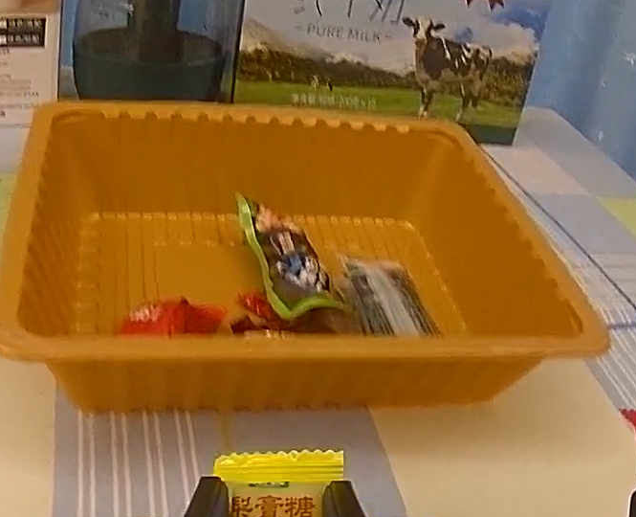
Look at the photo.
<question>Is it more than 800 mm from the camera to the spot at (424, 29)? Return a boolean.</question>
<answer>False</answer>
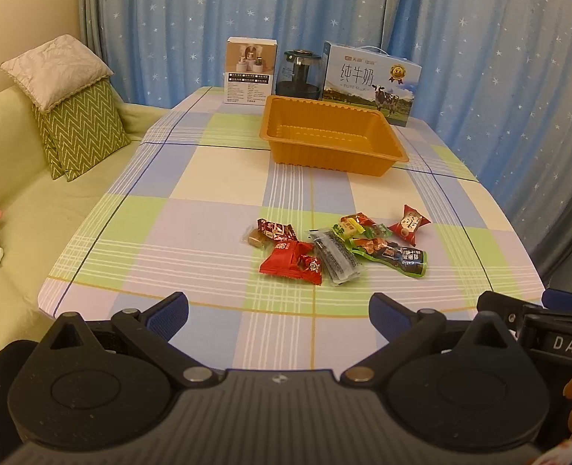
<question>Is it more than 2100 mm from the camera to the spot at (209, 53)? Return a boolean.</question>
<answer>False</answer>
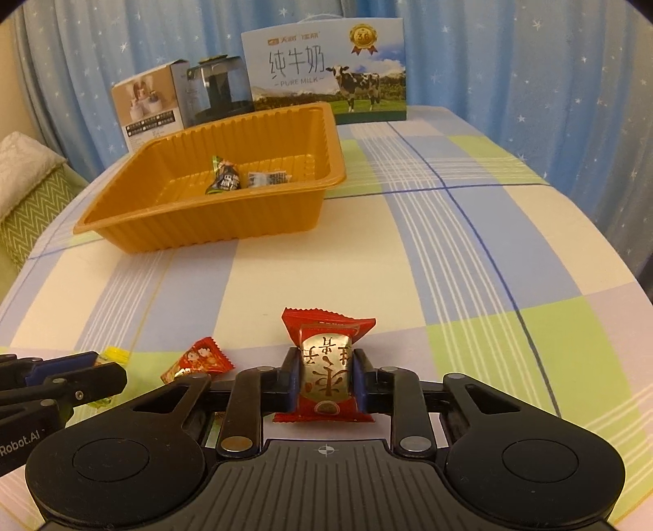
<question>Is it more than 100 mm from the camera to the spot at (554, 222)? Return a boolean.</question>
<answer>True</answer>
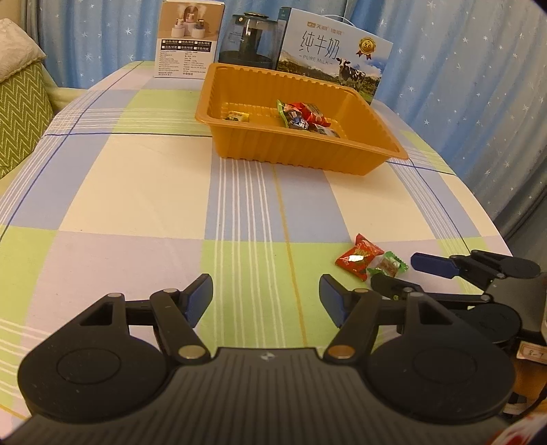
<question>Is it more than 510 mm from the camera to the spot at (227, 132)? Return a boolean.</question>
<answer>False</answer>
